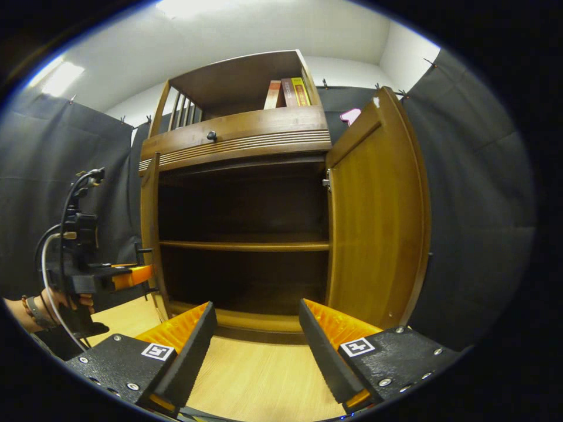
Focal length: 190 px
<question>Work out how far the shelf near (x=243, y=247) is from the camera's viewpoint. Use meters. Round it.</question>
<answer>Estimated at 0.44 m.</answer>
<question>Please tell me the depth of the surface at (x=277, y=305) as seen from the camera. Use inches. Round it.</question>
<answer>Looks like 24 in.</answer>
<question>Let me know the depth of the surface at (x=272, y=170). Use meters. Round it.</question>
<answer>0.51 m or so.</answer>
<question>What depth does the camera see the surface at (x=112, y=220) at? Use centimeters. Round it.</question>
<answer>It's roughly 82 cm from the lens.</answer>
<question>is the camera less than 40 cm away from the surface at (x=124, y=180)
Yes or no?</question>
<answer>No.</answer>
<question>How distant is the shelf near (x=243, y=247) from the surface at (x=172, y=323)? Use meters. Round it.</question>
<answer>About 0.35 m, straight-line.</answer>
